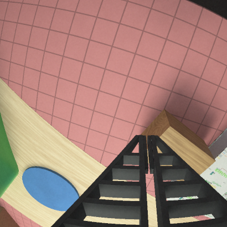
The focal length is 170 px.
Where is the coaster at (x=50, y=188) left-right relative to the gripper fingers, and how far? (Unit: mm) 140mm left
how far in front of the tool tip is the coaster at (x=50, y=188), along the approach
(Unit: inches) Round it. 3in
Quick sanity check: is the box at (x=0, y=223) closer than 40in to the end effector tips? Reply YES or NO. YES
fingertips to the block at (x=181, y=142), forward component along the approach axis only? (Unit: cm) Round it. 4cm
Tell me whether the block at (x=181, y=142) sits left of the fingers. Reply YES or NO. NO
